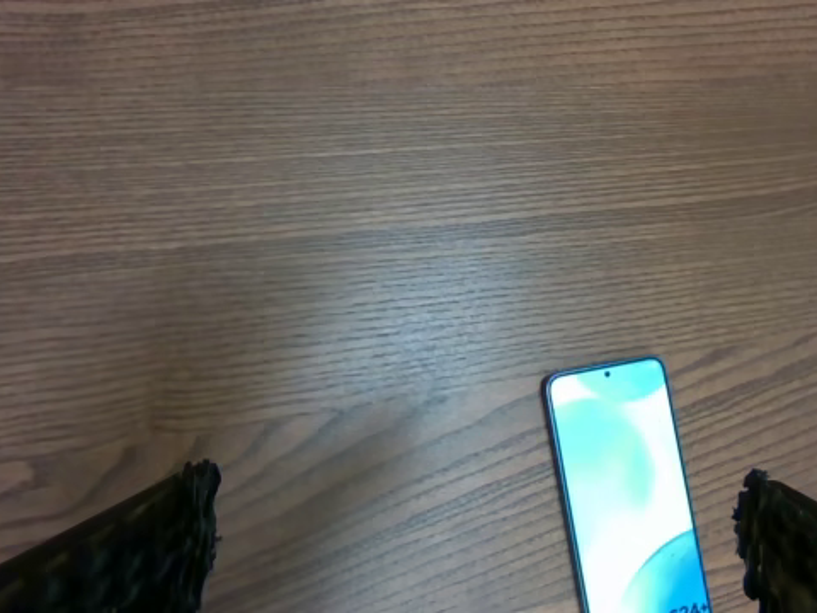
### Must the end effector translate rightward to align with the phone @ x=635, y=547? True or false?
true

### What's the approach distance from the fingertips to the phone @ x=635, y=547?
14.5 centimetres

